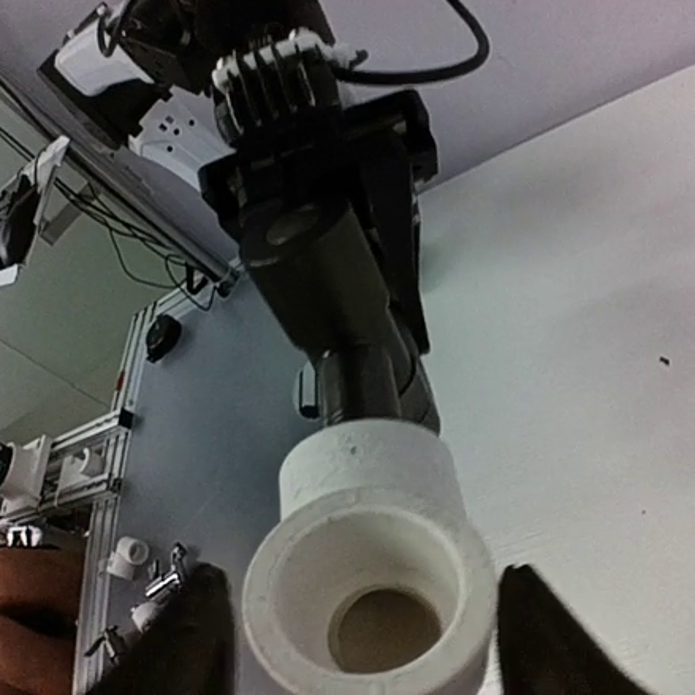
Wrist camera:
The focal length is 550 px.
gripper-frame in-plane gripper move to the fitting at (369, 570):
0.4 centimetres to the left; 0.7 centimetres up
sensor-to-pipe at (374, 463) distance:
9.5 centimetres
side offset from the fingertips to the pipe at (374, 463):
0.3 centimetres to the left
hand-cam up/down offset from the gripper's centerline to the pipe at (374, 463):
2.2 centimetres up
